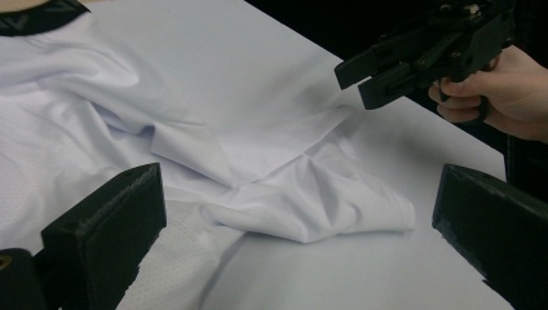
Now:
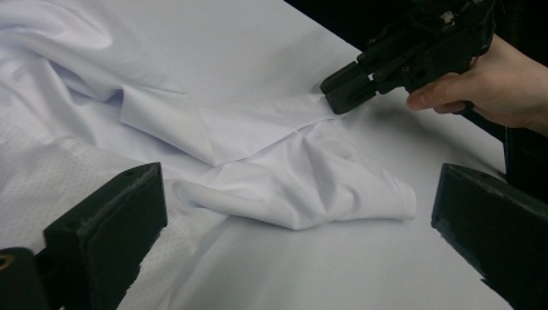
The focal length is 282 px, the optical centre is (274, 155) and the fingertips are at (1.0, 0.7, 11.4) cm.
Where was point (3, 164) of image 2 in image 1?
[62, 193]
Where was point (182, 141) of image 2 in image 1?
[204, 167]
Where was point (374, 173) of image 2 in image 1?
[374, 190]
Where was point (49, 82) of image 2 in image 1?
[92, 120]
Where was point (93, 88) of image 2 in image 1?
[128, 124]
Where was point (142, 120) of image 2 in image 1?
[170, 150]
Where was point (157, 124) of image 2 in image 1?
[182, 153]
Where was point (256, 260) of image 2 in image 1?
[270, 271]
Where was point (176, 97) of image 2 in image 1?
[197, 129]
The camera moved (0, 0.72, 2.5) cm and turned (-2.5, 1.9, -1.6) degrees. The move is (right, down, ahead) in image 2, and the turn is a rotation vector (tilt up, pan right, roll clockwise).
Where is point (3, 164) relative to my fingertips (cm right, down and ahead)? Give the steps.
Same point in image 1: (62, 193)
Lens distortion: small
Without the rotation = (62, 193) rotated by (2.5, -1.9, 1.6) degrees = (47, 175)
Parallax in x = 47 − 3 = 44 px
Pixels from centre = 47 − 274 = -227 px
Depth = (focal length × move right − pixels from centre × move ahead) ÷ parallax = (282 × 0 − (-227) × 2.5) ÷ 44 = (0 − (-567.5)) ÷ 44 = 567.5 ÷ 44 = 12.9 cm
Right of the camera = (x − centre x) × depth ÷ focal length = (3 − 274) × 12.9 ÷ 282 = -12.4 cm
Down from the camera = (y − centre y) × depth ÷ focal length = (164 − 155) × 12.9 ÷ 282 = 0.4 cm
Offset = (right, down, depth) − fingertips = (-12.4, 0.4, 12.9) − (1.0, 0.7, 11.4) = (-13.4, -0.3, 1.5) cm
Between the fingers? no
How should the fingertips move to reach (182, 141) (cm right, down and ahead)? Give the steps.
Same point in image 1: (204, 167)
Lens distortion: small
Without the rotation = (204, 167) rotated by (2.5, -1.9, 1.6) degrees = (194, 153)
Parallax in x = 194 − 182 = 12 px
Pixels from centre = 194 − 274 = -80 px
Depth = (focal length × move right − pixels from centre × move ahead) ÷ parallax = (282 × 0 − (-80) × 2.5) ÷ 12 = (0 − (-200)) ÷ 12 = 200 ÷ 12 = 16.7 cm
Right of the camera = (x − centre x) × depth ÷ focal length = (182 − 274) × 16.7 ÷ 282 = -5.4 cm
Down from the camera = (y − centre y) × depth ÷ focal length = (141 − 155) × 16.7 ÷ 282 = -0.8 cm
Offset = (right, down, depth) − fingertips = (-5.4, -0.8, 16.7) − (1.0, 0.7, 11.4) = (-6.4, -1.5, 5.3) cm
Between the fingers? no
